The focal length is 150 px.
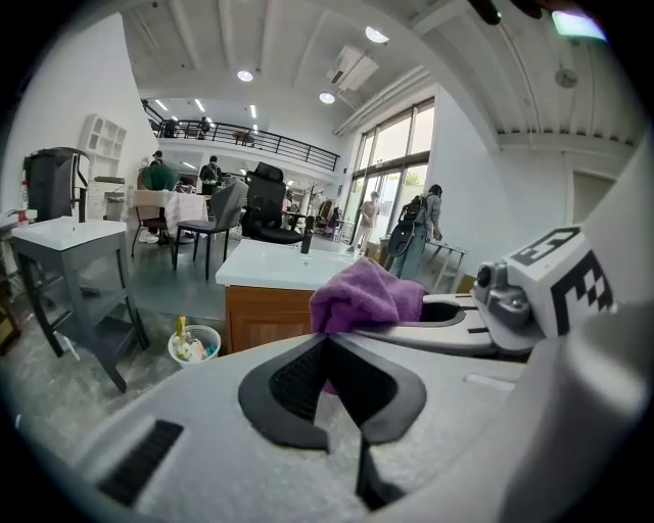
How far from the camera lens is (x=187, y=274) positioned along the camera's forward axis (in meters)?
1.056

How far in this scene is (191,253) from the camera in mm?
1449

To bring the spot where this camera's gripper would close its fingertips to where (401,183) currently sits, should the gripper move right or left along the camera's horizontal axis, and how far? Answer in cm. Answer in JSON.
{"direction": "right", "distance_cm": 182.9}

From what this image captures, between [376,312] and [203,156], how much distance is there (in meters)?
6.833

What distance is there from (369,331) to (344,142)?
24.761 ft

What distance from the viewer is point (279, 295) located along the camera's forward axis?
413 mm

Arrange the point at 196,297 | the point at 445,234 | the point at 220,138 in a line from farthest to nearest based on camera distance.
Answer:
the point at 220,138 → the point at 445,234 → the point at 196,297

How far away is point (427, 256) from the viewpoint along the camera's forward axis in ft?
7.276

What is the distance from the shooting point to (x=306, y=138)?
207.42 inches

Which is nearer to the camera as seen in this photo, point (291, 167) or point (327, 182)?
point (291, 167)

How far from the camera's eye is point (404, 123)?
3.281 m

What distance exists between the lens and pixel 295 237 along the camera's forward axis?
1.460m

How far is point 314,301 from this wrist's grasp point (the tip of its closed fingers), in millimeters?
30

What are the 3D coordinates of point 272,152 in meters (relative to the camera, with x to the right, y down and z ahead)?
(-2.017, -3.870, 4.840)

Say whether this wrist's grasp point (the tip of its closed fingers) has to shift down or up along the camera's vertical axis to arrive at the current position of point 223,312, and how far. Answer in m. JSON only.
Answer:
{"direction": "down", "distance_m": 0.280}

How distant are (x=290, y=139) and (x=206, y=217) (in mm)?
5366

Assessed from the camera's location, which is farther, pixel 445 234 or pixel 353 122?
pixel 353 122

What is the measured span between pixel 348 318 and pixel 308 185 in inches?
280.88

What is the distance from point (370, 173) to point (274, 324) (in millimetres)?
5242

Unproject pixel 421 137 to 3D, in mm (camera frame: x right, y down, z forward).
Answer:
(2262, -2917, 2812)

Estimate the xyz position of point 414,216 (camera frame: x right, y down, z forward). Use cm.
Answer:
(98.9, -48.2, 159.5)

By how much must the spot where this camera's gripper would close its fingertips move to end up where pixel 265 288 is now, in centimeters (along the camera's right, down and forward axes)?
(-17.5, 2.8, 28.3)

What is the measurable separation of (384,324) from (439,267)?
2562 millimetres

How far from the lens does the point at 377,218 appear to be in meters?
4.143

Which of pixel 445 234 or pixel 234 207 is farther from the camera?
pixel 445 234

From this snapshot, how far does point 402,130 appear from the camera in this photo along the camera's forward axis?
3.369 meters

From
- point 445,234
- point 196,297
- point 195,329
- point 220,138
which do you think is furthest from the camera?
point 220,138
